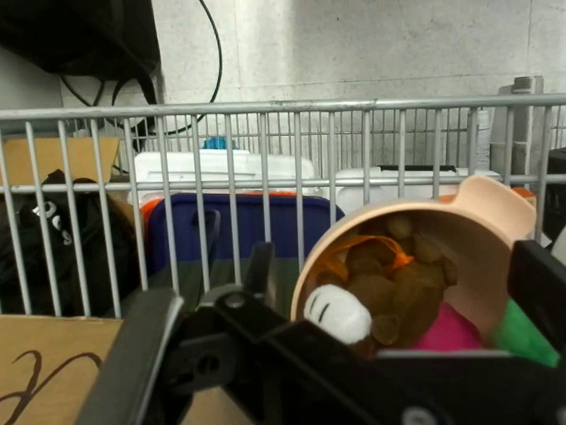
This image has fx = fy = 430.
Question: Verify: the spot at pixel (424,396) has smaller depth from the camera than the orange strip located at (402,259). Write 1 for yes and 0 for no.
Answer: 1

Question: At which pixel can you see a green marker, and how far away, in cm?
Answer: I'd need a view that shows the green marker, and this one doesn't.

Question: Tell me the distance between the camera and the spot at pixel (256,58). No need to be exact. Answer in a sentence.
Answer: That's 94 cm.

